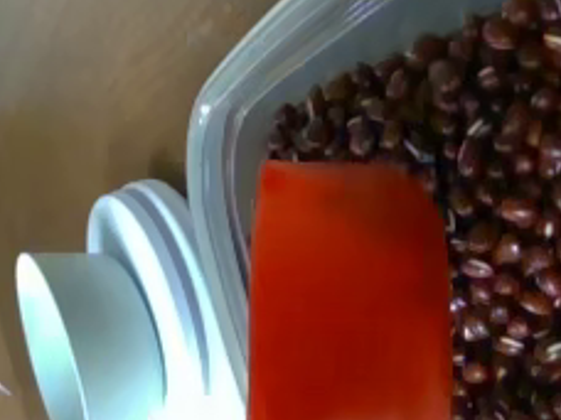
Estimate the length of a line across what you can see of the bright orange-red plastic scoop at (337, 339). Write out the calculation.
Actual size ≈ 3.1 cm
Endpoints: (250, 337), (450, 343)
Size in pixels = √((450 − 250)² + (343 − 337)²) = 200 px
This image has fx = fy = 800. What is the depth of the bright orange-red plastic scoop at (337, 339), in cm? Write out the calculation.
Distance = focal length × actual size ÷ size in pixels = 800 × 3.1 ÷ 200 = 12.4 cm
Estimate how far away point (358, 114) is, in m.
0.19
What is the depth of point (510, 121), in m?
0.17
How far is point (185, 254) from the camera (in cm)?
39.3
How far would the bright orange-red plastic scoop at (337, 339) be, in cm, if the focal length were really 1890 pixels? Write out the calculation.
Distance = focal length × actual size ÷ size in pixels = 1890 × 3.1 ÷ 200 = 29.3 cm
